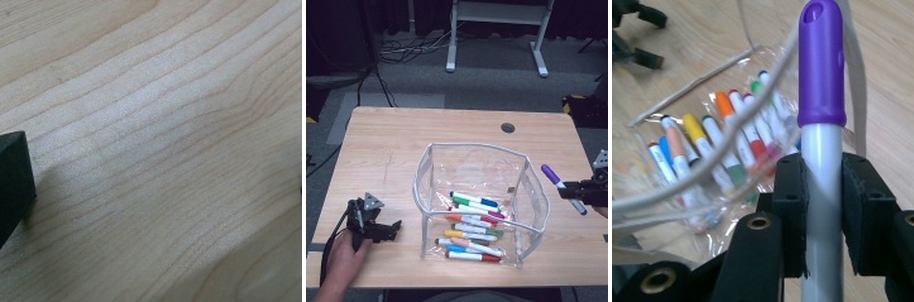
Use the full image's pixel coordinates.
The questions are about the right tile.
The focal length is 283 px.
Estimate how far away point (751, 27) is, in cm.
44.2
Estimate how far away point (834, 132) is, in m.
0.10
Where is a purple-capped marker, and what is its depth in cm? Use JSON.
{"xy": [822, 71], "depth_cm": 10.1}
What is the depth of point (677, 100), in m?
0.39
